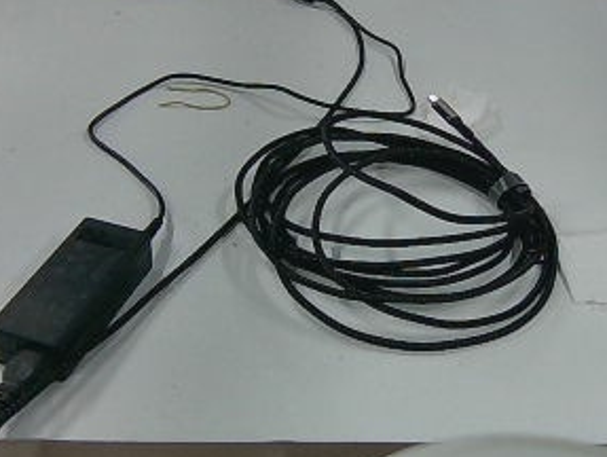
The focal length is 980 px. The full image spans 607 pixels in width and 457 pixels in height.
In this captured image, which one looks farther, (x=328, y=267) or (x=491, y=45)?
(x=491, y=45)

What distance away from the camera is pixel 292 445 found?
444 millimetres

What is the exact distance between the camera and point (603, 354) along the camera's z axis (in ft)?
1.95

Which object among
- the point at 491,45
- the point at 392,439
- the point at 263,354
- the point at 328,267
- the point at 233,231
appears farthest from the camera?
the point at 491,45

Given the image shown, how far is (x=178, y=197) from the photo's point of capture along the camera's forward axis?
70.8 cm

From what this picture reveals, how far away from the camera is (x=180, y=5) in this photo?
36.79 inches

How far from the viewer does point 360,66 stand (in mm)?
855

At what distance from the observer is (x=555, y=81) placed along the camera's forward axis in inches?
33.29

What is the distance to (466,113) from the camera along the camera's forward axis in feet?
2.63

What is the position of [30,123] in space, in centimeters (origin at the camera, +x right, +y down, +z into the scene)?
(-20.4, -7.9, 77.5)

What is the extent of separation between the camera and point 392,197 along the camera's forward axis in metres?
0.71

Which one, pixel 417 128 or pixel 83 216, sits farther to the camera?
pixel 417 128

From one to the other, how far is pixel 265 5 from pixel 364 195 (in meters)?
0.31

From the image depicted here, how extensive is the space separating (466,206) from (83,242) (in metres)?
0.26

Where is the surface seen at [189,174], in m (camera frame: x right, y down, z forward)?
(-0.082, -0.039, 0.731)

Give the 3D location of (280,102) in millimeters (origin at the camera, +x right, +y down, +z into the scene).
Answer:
(-18, -103, 808)

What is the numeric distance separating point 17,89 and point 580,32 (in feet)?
1.66

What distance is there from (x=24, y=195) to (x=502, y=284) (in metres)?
0.33

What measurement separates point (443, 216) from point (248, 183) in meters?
0.15

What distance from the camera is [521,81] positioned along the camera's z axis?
844mm

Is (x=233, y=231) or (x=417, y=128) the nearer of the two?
(x=233, y=231)

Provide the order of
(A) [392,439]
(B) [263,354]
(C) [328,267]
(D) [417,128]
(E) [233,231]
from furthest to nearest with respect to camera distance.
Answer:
(D) [417,128]
(E) [233,231]
(C) [328,267]
(B) [263,354]
(A) [392,439]

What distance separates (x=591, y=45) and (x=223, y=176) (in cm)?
39.0
